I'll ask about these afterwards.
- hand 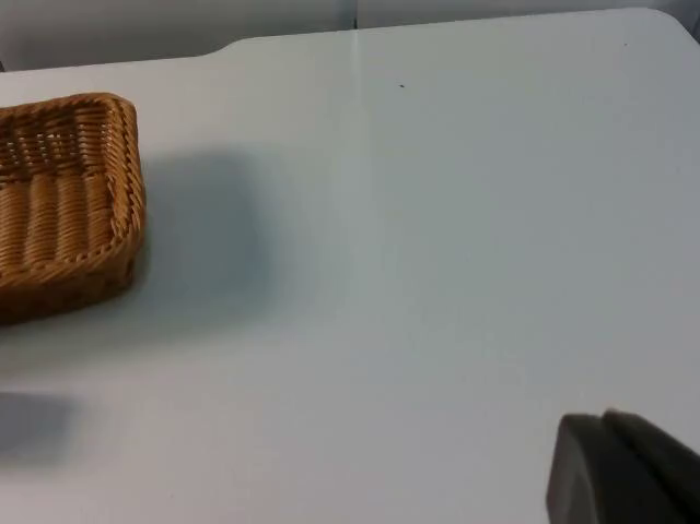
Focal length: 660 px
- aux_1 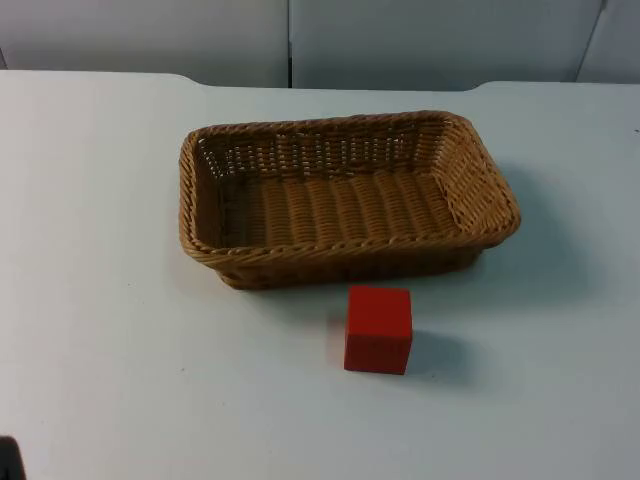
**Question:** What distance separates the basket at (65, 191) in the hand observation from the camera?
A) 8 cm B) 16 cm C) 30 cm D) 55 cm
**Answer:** D)

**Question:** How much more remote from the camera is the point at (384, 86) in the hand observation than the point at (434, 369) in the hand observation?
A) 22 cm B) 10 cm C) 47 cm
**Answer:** A)

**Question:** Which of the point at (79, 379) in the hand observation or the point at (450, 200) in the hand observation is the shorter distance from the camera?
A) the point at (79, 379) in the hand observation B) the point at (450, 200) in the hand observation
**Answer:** A)

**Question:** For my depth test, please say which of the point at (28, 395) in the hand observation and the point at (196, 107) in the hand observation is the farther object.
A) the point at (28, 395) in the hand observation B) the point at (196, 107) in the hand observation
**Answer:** B)

